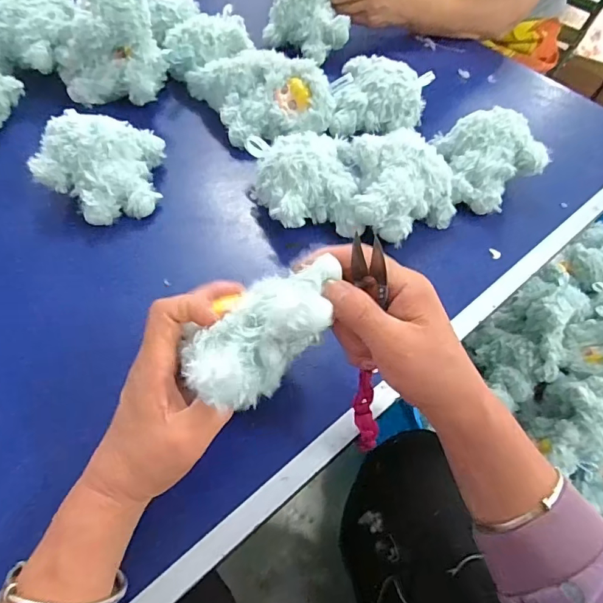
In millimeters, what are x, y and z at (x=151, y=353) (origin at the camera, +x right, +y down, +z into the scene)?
(-96, 33, 284)

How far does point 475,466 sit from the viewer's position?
0.983 ft

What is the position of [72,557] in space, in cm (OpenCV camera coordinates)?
(-13.2, 14.7, 25.7)

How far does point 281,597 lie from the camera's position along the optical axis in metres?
0.756

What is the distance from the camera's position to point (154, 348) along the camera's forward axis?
284mm

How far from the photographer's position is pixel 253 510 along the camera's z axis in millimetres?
331

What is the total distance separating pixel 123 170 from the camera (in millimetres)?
459

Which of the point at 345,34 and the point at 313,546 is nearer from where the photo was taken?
the point at 345,34

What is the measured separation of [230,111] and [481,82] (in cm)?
39.1

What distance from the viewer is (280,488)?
0.342 meters

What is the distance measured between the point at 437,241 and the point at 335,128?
19.1cm

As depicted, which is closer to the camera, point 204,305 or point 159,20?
point 204,305

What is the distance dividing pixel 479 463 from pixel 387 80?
453 millimetres

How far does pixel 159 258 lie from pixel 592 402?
0.692 meters

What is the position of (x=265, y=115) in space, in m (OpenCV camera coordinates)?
(-0.043, -0.221, 0.527)

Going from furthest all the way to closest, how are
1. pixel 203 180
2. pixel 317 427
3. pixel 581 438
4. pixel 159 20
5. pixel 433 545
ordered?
pixel 581 438
pixel 159 20
pixel 203 180
pixel 433 545
pixel 317 427

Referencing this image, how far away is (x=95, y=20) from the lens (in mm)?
492

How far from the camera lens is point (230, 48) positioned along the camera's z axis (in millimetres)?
580

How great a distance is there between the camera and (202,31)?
1.855 feet

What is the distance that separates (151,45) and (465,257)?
18.33 inches

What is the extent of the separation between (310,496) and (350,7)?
2.643ft

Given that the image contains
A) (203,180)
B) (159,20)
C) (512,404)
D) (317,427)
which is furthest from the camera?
(512,404)

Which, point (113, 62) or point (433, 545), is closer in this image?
point (433, 545)
